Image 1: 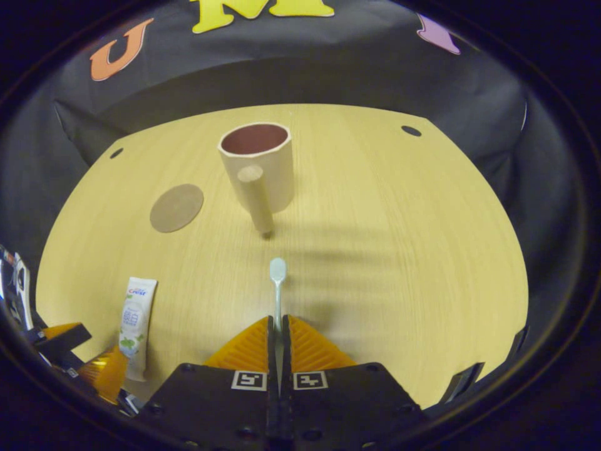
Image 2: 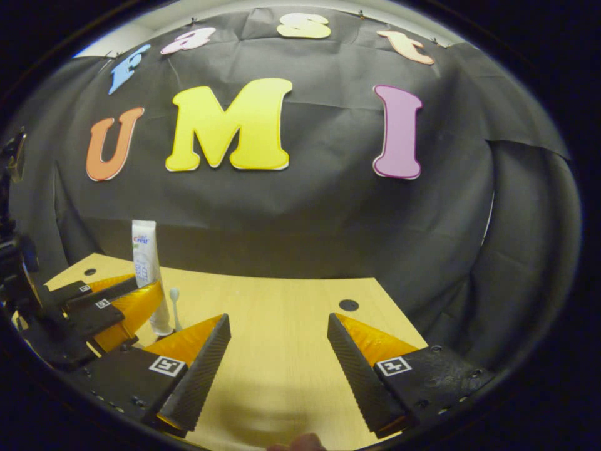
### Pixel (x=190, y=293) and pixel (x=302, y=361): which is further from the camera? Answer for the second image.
Probably pixel (x=190, y=293).

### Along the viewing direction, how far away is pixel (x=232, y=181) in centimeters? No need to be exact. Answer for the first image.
It's about 21 centimeters away.

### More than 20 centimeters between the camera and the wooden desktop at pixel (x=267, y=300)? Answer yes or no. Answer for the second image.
yes

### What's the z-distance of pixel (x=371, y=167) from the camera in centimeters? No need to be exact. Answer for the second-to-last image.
Roughly 30 centimeters from the viewpoint.

